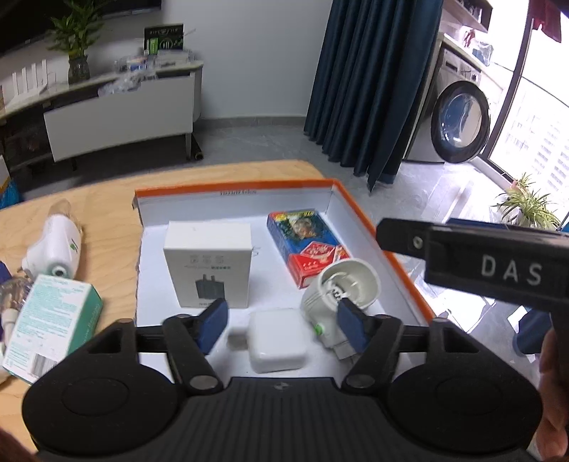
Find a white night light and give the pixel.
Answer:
(54, 249)

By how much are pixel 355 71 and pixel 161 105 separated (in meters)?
0.743

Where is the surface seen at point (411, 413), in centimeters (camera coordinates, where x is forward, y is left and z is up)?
(4.5, -2.8, -3.7)

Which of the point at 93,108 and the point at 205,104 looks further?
the point at 205,104

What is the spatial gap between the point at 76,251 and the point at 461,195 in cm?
175.7

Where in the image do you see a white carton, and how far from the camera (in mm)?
(208, 264), 148 mm

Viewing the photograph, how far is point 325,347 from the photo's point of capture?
6.85 inches

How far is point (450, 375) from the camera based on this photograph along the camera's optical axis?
0.180 ft

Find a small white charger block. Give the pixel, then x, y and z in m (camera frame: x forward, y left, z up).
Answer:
[277,339], at (0.151, 0.004, -0.057)

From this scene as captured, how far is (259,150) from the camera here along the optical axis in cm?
115.6

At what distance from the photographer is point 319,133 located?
1.222 meters

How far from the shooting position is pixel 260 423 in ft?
0.151

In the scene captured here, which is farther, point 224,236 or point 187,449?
point 224,236

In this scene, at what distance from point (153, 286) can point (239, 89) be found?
124.7 centimetres

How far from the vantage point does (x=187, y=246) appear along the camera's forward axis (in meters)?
0.138

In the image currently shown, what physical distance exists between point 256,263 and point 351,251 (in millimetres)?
88

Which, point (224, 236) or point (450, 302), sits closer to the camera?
point (224, 236)

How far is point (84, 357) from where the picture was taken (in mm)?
58

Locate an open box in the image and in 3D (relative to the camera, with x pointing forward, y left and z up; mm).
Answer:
[388, 283], at (194, -81, -30)

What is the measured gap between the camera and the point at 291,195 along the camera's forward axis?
261 millimetres

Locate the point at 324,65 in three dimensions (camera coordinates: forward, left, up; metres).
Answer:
(1.029, -0.193, 0.836)
